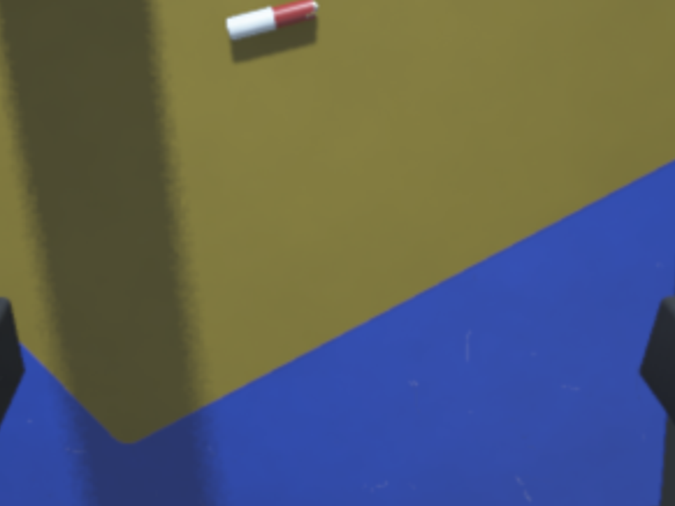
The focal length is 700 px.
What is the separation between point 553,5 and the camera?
36.3 cm

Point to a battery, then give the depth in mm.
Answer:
[272, 19], 342 mm

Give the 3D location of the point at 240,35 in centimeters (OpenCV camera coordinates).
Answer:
(-4.9, -10.9, 34.6)

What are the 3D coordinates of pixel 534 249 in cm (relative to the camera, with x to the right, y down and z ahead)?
(11.3, -0.3, 43.1)

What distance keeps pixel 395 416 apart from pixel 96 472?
0.704ft

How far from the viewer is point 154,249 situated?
0.409 m

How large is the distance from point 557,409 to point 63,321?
0.326 meters

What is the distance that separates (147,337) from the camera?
439 mm

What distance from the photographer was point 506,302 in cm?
44.8

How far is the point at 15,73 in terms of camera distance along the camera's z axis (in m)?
0.352

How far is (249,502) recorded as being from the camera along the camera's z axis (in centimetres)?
51.5

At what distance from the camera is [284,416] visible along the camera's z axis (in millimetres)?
479

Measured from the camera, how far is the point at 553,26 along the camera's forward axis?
36.8 centimetres
